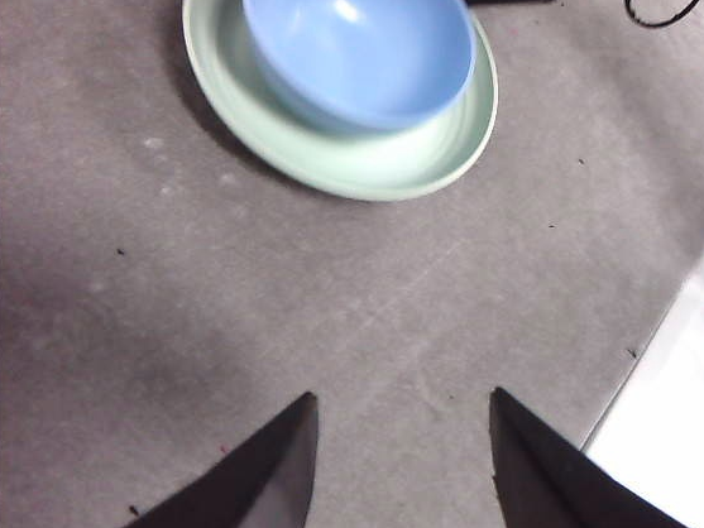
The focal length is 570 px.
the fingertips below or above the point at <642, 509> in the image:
above
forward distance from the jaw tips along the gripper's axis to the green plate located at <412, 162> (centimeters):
28.6
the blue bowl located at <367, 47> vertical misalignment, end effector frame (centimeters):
up by 7.6
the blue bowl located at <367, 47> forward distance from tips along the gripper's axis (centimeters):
32.7
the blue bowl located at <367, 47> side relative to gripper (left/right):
left
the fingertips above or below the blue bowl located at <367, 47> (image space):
below
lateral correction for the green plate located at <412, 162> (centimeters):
right by 0.3
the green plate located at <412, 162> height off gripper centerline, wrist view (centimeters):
up by 0.3
